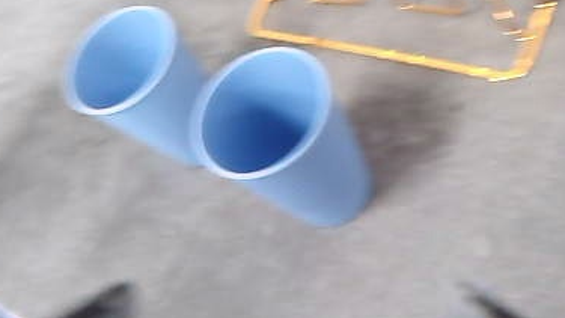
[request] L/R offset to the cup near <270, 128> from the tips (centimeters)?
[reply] left: 2.1 cm
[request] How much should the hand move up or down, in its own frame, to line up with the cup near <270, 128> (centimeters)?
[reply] down: 6.2 cm
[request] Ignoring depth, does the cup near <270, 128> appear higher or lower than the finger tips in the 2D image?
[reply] higher
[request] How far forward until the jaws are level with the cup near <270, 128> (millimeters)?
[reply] around 301 mm
